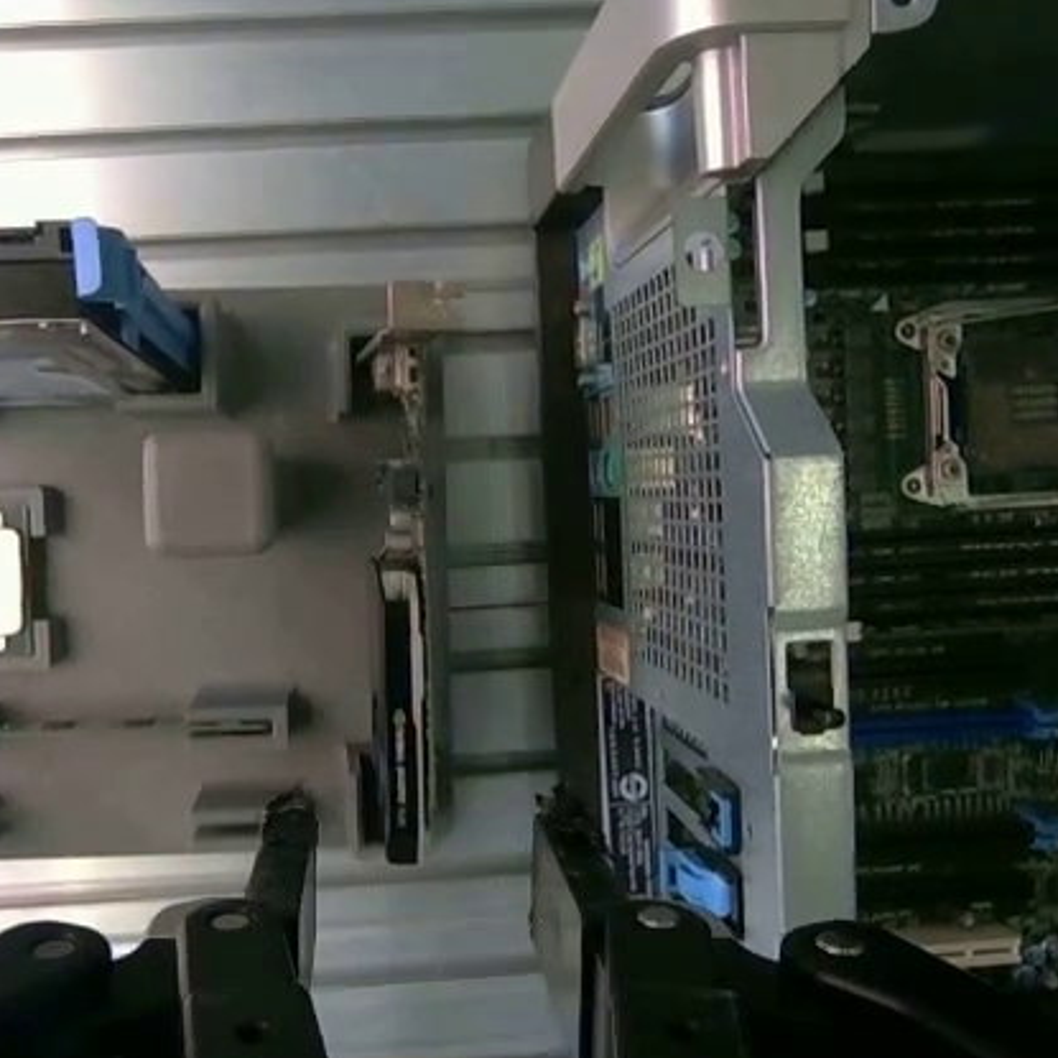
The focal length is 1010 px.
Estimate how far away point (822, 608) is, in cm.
20.9
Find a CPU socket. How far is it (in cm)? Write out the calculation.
Position in the image: (1051, 398)
Endpoints: (1041, 298), (1050, 505)
Span in pixels = sqrt((1050 - 1041)^2 + (505 - 298)^2) = 207 px
True span: about 7.4 cm
Distance = focal length * true span / span in pixels = 1010 * 7.4 / 207 = 36.1 cm
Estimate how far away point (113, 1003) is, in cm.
9.5
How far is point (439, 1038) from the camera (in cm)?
38.3
